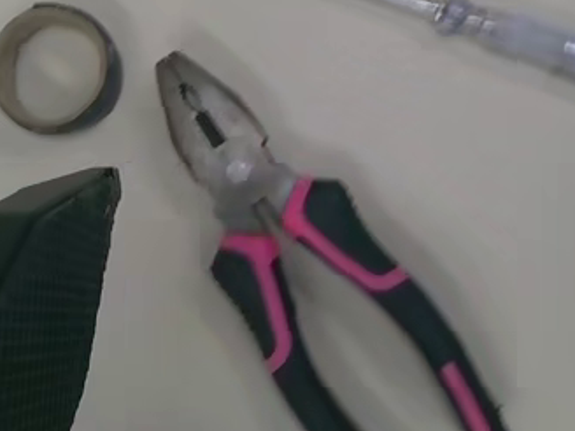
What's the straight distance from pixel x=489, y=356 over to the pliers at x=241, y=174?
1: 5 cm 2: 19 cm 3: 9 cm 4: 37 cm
3
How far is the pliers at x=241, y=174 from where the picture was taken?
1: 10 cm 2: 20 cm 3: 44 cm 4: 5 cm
2
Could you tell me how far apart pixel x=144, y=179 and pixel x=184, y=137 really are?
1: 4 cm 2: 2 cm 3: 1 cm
2
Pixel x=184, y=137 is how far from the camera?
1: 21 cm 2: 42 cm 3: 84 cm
1
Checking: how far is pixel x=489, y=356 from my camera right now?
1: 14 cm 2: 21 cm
2
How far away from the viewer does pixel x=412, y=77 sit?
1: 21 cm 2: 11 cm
1
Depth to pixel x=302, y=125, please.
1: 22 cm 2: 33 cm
1
